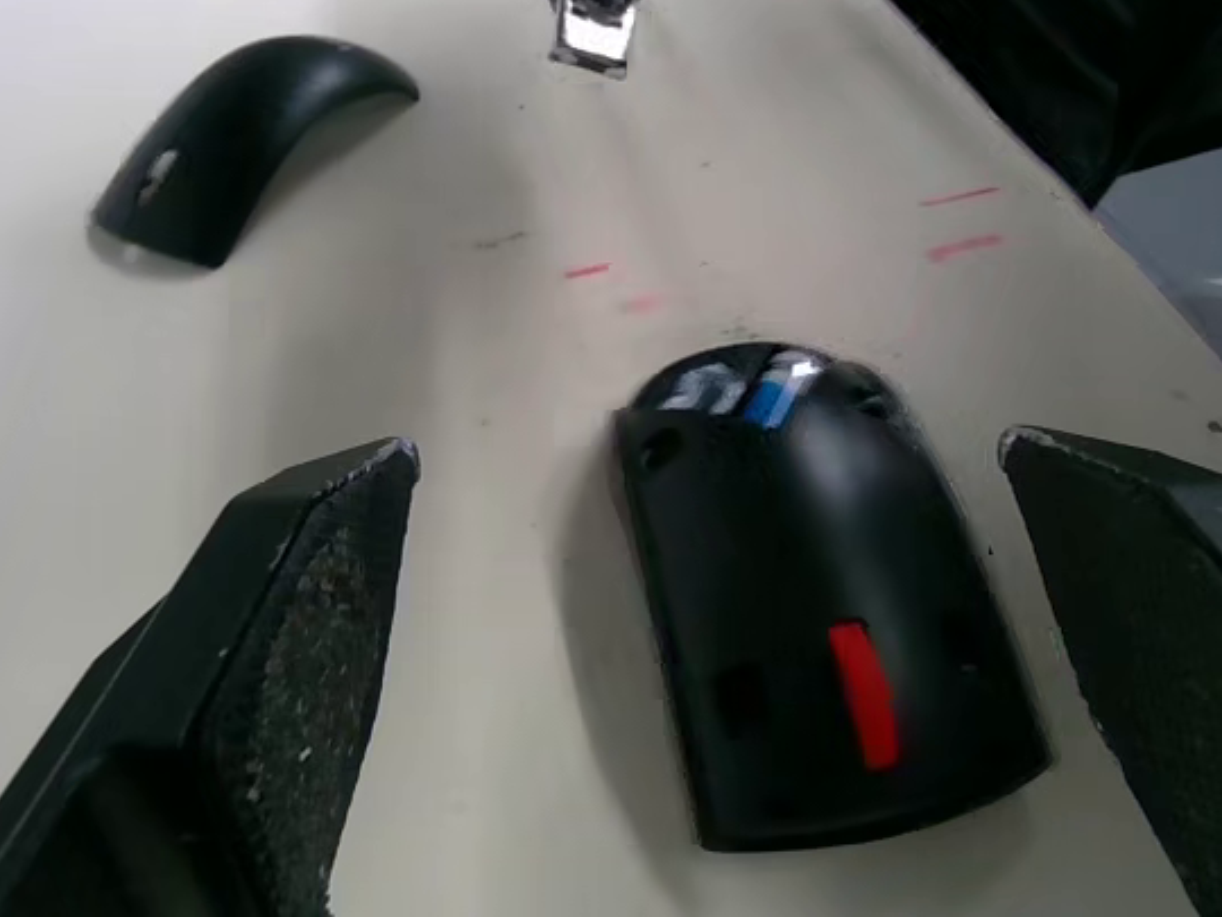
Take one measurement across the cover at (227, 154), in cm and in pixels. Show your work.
True size ~ 9.6 cm
Endpoints: (124, 241), (358, 45)
Size in pixels = sqrt((358 - 124)**2 + (241 - 45)**2) = 305 px
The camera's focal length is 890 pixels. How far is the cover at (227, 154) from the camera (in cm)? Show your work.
Distance from the camera = focal length * true size / size in pixels = 890 * 9.6 / 305 = 28.0 cm
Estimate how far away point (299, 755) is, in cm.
6.6
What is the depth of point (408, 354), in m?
0.231
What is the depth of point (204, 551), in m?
0.068
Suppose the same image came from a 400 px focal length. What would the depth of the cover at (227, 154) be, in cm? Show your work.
Distance from the camera = focal length * true size / size in pixels = 400 * 9.6 / 305 = 12.6 cm
